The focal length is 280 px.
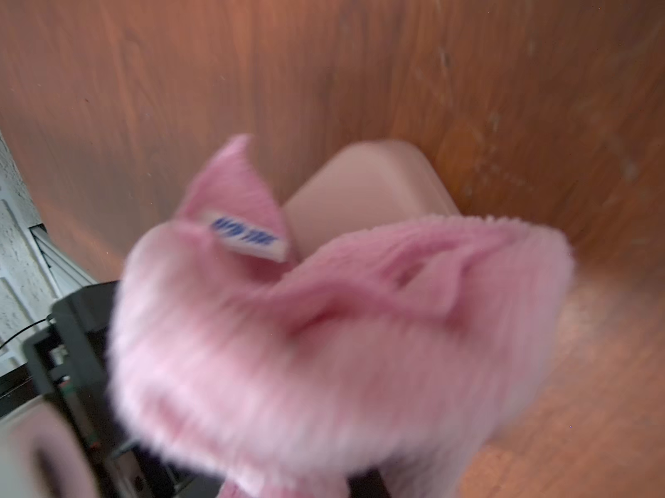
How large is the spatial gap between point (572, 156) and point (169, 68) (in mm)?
177

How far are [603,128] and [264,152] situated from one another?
0.392ft

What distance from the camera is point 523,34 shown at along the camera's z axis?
7.3cm

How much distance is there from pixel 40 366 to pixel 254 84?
0.16 meters

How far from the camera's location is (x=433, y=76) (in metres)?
0.09

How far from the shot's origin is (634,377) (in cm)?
9.1

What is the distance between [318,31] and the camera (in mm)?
98

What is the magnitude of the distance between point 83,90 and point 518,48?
0.26 meters

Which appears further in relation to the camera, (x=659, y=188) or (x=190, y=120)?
(x=190, y=120)

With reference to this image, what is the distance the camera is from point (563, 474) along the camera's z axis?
11.9 cm

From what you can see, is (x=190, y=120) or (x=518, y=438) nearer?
(x=518, y=438)

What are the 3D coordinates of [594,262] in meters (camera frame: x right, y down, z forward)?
(0.078, 0.004, 0.084)

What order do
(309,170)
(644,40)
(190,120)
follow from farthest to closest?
(190,120)
(309,170)
(644,40)

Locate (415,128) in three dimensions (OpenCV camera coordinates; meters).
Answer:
(0.028, -0.038, 0.095)

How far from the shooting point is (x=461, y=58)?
8.1 cm

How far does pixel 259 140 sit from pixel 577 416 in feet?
0.55

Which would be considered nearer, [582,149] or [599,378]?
[582,149]

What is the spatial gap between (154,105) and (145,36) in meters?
0.03

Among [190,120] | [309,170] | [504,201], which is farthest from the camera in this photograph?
[190,120]

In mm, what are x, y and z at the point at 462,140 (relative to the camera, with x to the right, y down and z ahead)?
(41, -32, 89)

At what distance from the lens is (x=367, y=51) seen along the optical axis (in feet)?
0.30

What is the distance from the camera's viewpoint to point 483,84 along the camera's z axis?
8.1cm

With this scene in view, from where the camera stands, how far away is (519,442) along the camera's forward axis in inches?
4.88
